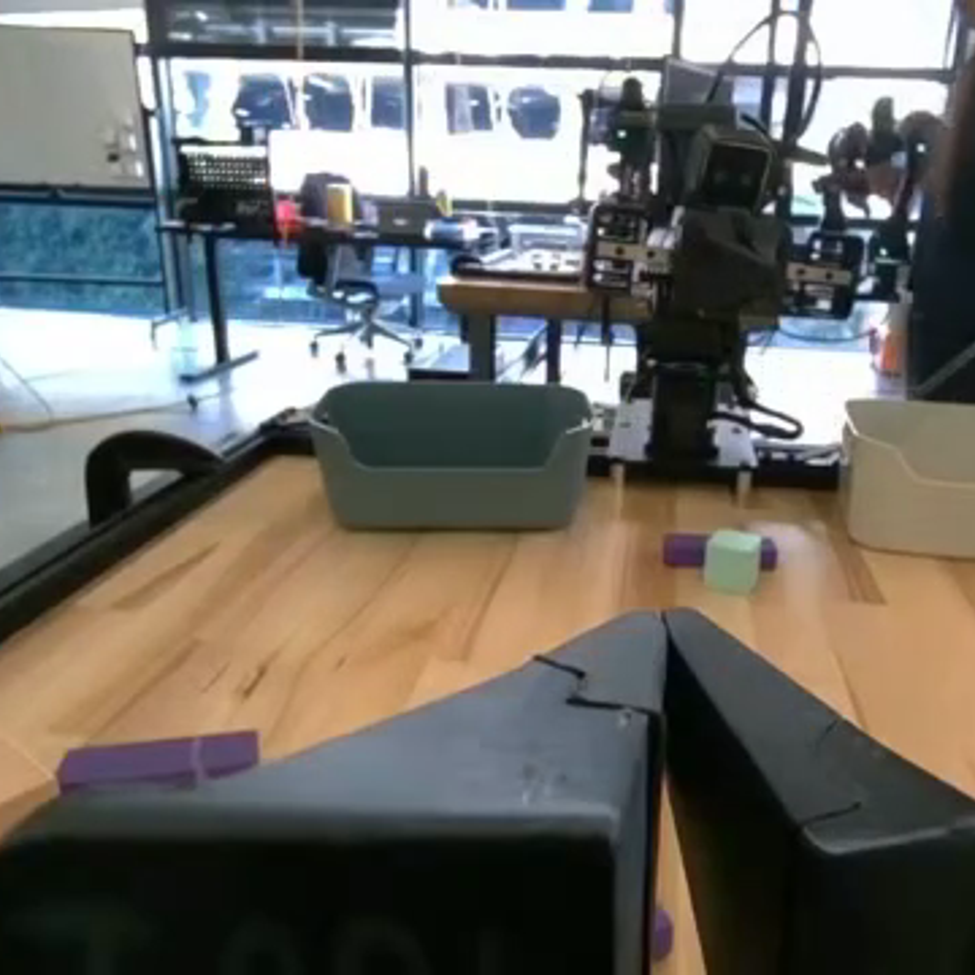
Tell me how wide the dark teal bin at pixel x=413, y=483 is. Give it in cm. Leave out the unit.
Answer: 18.4
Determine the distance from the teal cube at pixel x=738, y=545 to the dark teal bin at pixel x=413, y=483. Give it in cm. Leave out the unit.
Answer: 22.5
